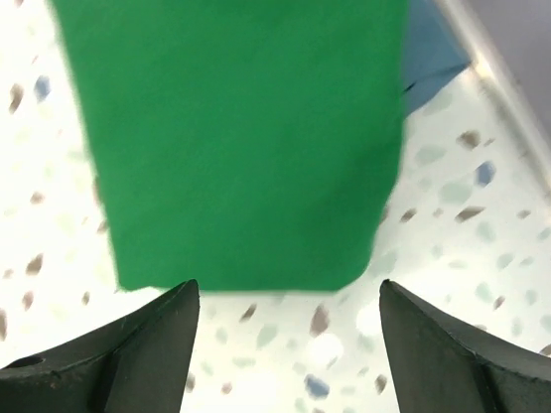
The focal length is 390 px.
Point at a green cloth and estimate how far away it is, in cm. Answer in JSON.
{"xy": [242, 119], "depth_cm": 21.1}
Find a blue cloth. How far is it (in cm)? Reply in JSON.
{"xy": [435, 57], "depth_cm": 25.3}
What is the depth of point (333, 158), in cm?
20.9
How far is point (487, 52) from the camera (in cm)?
28.1
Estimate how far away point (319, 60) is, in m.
0.191
